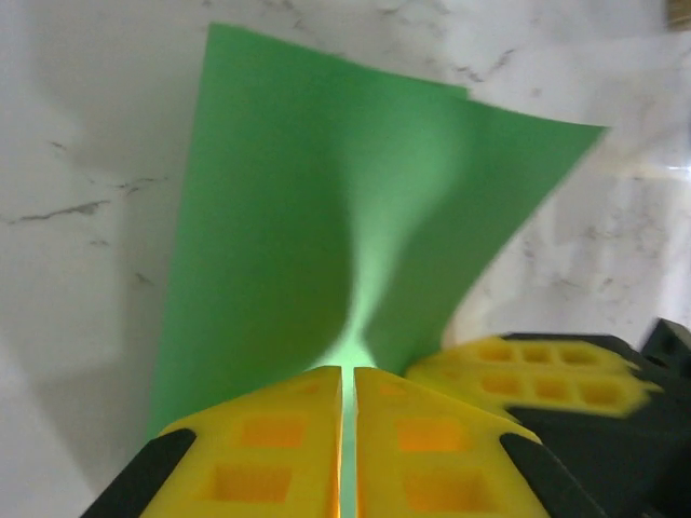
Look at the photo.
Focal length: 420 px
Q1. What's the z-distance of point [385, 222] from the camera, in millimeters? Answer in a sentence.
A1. The distance between the lens and point [385, 222] is 120 millimeters.

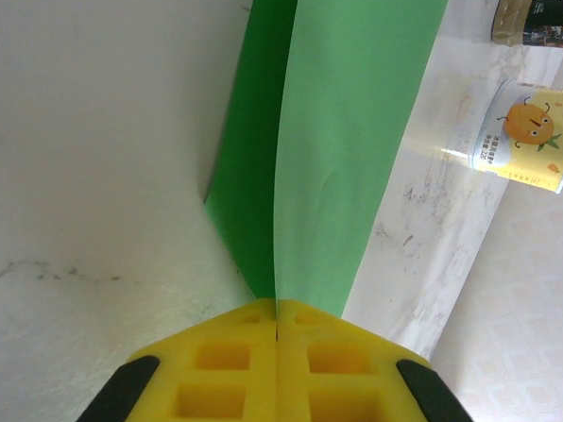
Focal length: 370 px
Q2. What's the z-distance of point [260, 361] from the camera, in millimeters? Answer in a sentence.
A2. The distance between the lens and point [260, 361] is 63 millimeters.

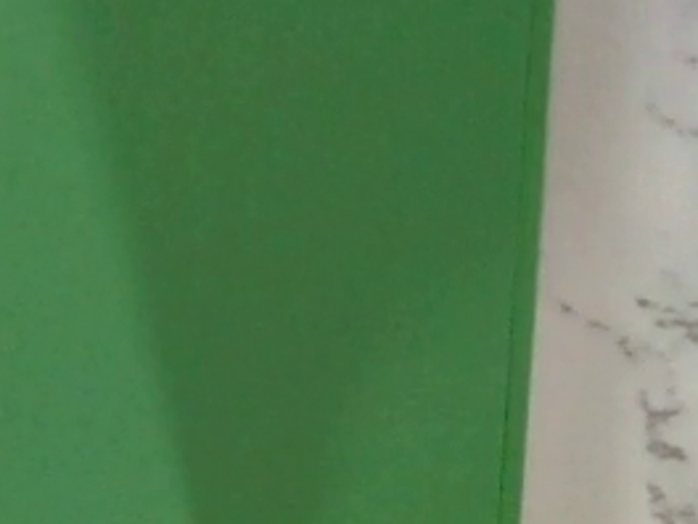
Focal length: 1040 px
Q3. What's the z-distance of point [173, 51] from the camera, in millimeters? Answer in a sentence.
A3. The distance between the lens and point [173, 51] is 93 millimeters.

